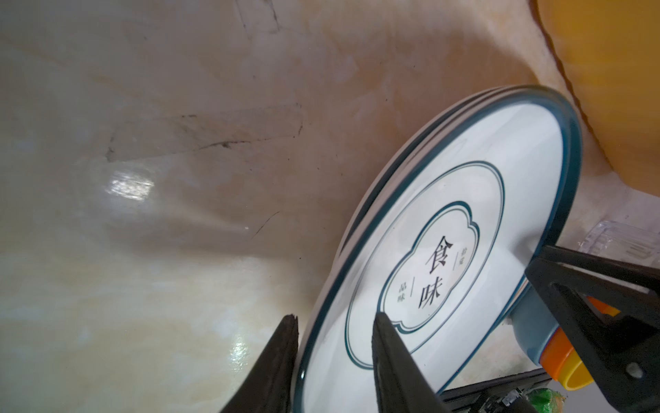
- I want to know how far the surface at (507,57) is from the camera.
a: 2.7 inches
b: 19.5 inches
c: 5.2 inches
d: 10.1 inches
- c
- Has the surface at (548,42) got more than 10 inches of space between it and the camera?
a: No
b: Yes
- a
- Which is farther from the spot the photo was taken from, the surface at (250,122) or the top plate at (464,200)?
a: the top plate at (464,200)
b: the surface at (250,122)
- a
